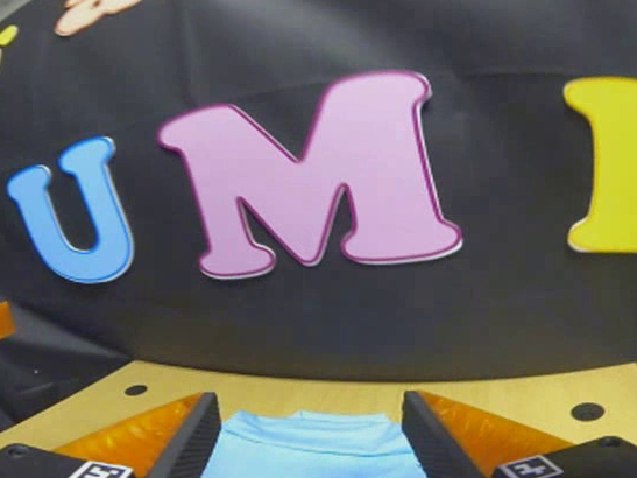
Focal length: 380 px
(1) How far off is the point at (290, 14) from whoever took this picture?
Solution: 14.8 inches
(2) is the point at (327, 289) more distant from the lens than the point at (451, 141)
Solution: yes
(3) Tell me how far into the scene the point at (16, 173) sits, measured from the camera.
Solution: 20.5 inches
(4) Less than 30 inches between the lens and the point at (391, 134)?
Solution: yes
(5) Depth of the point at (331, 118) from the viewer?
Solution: 16.7 inches
